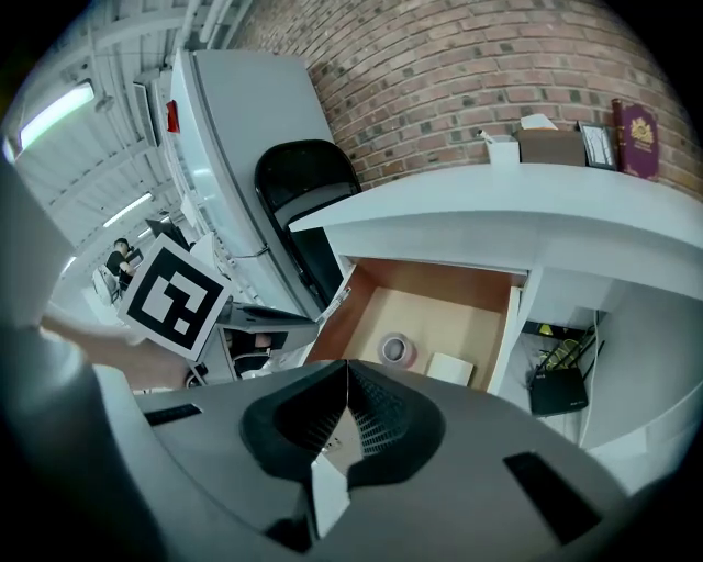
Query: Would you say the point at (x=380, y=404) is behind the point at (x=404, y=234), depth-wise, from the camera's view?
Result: no
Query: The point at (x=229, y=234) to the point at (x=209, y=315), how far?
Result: 0.645 m
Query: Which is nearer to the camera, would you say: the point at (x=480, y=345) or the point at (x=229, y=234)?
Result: the point at (x=480, y=345)
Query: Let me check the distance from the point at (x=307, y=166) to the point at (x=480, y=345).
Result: 0.699 m
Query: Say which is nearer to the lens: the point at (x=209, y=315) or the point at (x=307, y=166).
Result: the point at (x=209, y=315)
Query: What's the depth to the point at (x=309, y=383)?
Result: 0.073 m
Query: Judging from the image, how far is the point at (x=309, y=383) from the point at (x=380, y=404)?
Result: 0.038 m
